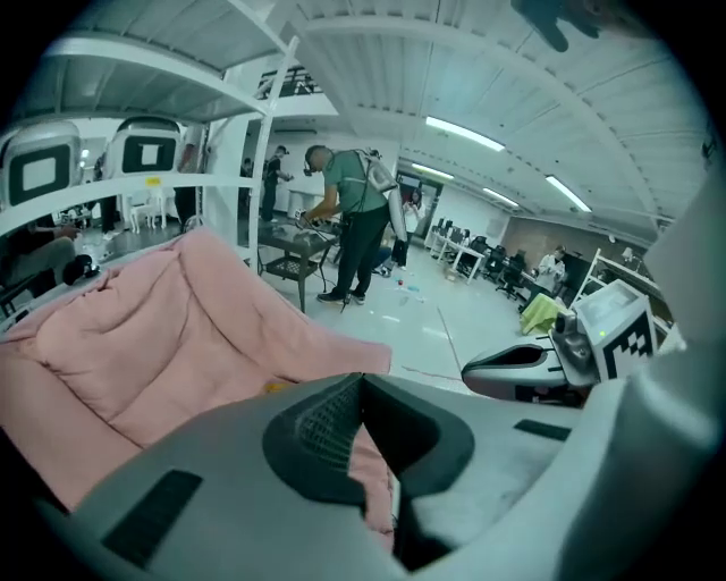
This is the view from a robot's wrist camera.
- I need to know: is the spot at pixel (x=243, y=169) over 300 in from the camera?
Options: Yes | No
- No
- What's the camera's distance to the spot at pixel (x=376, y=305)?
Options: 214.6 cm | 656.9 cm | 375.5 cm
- 214.6 cm
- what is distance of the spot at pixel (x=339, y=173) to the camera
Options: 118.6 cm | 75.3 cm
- 118.6 cm
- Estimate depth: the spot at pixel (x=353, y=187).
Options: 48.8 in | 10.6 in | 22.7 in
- 48.8 in
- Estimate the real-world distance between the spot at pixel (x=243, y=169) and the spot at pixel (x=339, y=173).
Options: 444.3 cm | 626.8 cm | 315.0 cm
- 444.3 cm
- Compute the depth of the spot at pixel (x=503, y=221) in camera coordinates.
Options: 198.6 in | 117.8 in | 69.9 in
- 198.6 in
